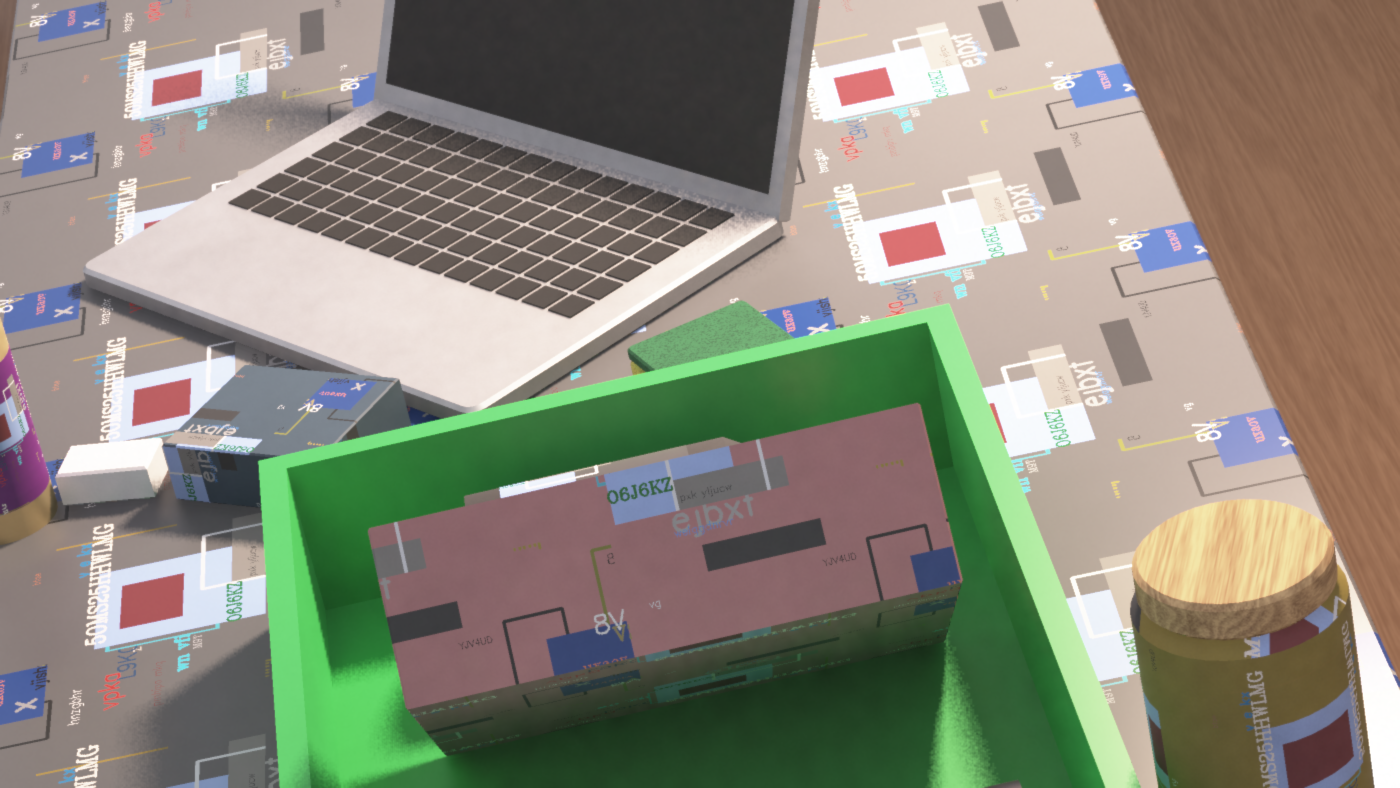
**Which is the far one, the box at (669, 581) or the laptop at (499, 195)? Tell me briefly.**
Probably the laptop.

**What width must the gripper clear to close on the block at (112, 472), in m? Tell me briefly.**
The block at (112, 472): about 0.03 metres.

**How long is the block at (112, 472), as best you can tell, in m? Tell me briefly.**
Estimated 0.05 metres.

